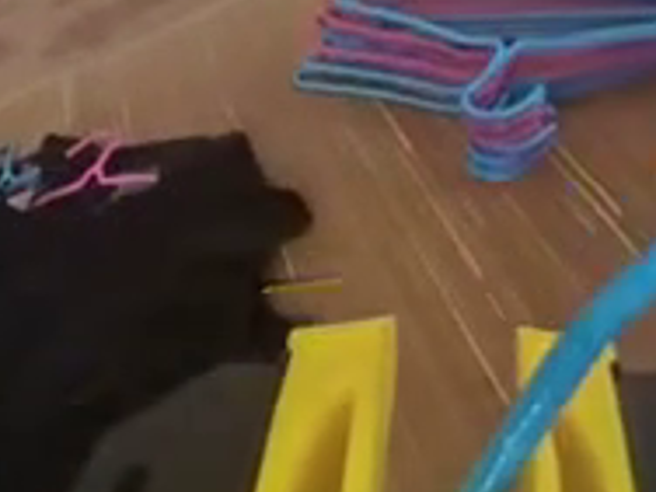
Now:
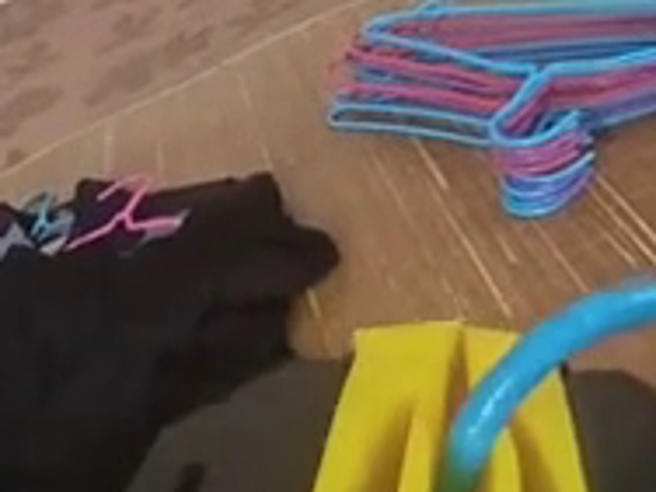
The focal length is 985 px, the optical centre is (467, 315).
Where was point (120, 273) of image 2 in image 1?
[93, 229]
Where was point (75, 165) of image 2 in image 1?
[37, 119]
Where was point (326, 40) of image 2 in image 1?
[289, 1]
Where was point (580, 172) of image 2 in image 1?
[543, 141]
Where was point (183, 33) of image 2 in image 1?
out of view
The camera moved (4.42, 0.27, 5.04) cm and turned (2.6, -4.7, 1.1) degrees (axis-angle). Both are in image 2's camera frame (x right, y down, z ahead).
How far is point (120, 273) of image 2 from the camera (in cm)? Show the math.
Same point in image 1: (93, 229)
Lens distortion: too large to triangulate
Depth ≈ 89.9 cm
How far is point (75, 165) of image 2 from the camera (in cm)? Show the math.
Same point in image 1: (37, 119)
Lens distortion: too large to triangulate
Depth ≈ 125.0 cm
